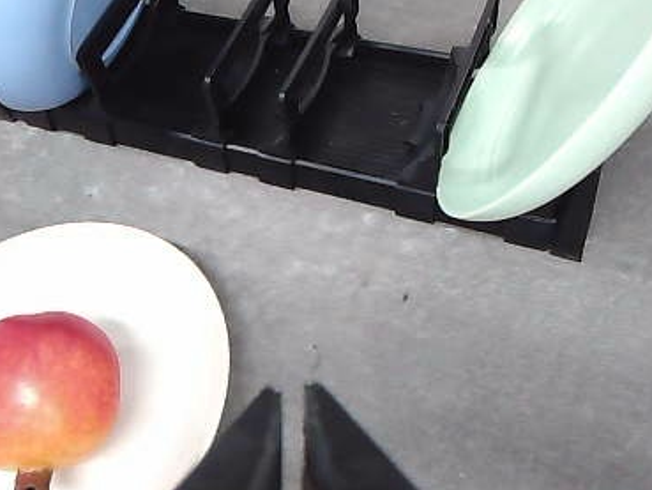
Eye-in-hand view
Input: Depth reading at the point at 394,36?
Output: 54.7 cm
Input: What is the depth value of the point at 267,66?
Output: 52.2 cm
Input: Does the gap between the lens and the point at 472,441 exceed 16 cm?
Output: Yes
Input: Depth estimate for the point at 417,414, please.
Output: 40.2 cm
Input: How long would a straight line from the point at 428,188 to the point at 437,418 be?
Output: 12.5 cm
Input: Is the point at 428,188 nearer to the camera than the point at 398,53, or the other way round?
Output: The point at 428,188
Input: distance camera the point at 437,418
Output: 40.0 cm
